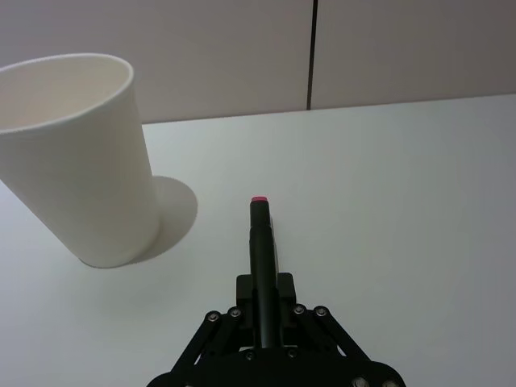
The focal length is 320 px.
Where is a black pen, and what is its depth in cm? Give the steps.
Position in the image: (260, 237)
Endpoints: (251, 272), (278, 271)
Size in the image = sqrt((278 - 251)^2 + (272 - 271)^2) = 27 px
True size: about 1.4 cm
Distance from the camera = focal length * true size / size in the image = 320 * 1.4 / 27 = 16.6 cm
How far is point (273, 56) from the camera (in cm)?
32.8
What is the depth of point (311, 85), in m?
0.354
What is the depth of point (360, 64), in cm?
34.4
